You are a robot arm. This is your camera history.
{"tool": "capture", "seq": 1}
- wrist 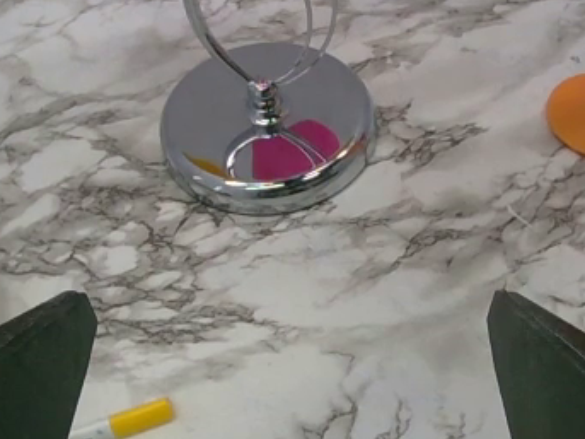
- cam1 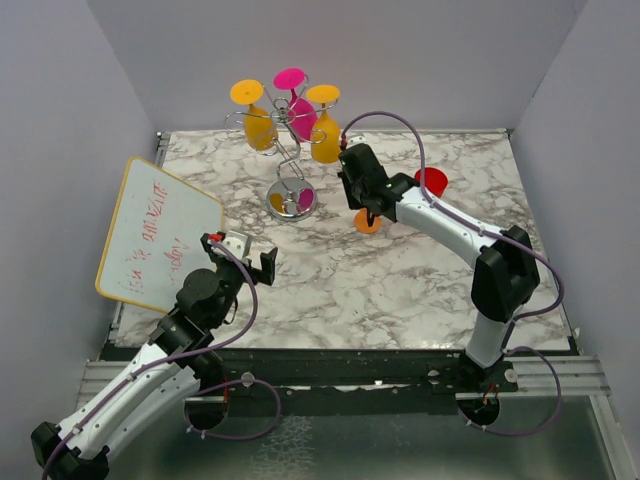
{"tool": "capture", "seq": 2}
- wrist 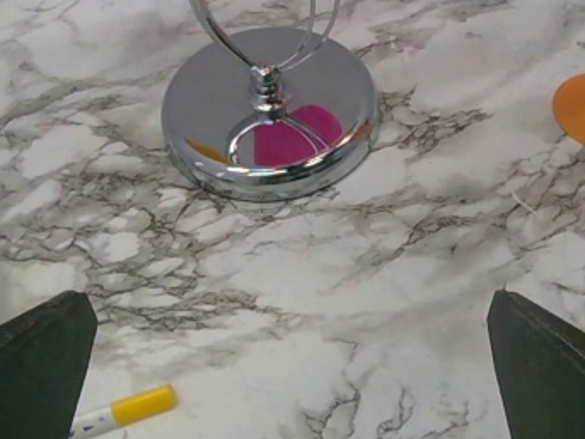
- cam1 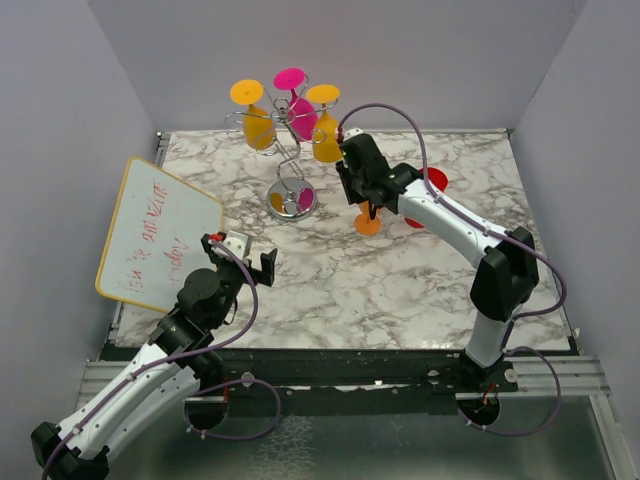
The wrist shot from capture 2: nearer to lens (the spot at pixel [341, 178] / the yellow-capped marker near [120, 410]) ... The yellow-capped marker near [120, 410].
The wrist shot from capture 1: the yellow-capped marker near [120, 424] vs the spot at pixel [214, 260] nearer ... The yellow-capped marker near [120, 424].
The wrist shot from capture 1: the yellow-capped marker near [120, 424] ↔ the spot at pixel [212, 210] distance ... 14.5 centimetres.
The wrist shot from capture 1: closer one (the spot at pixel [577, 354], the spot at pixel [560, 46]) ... The spot at pixel [577, 354].
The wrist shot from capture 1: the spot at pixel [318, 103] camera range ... 45.2 centimetres.
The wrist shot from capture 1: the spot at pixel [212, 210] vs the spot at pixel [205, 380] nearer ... The spot at pixel [205, 380].
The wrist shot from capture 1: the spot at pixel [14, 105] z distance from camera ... 50.3 centimetres.
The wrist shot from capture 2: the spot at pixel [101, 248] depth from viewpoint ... 41.0 centimetres.
